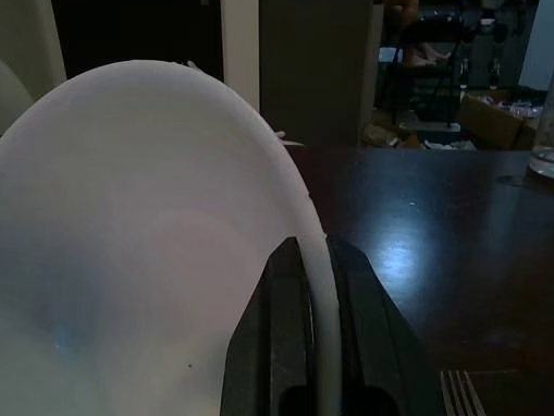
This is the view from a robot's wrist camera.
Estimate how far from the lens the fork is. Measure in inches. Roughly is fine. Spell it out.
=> Ten inches
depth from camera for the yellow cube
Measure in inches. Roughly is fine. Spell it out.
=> Yellow cube not found
